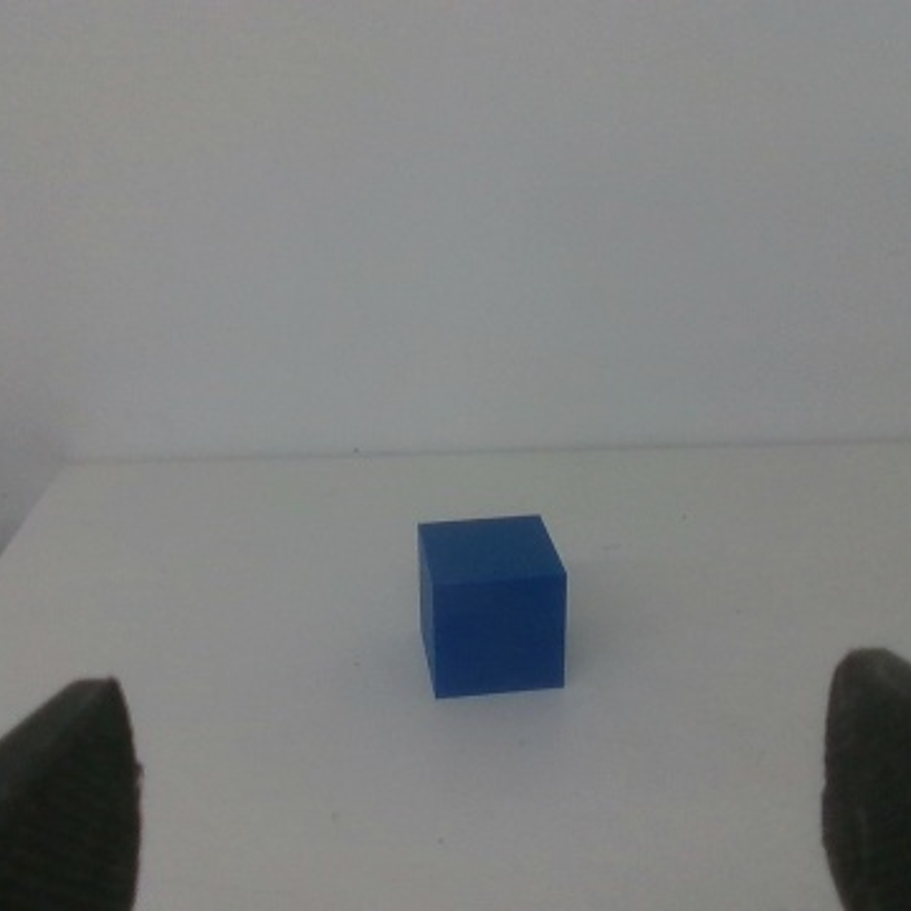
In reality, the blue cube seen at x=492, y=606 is 6 centimeters wide.
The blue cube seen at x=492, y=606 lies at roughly 44 centimeters from the camera.
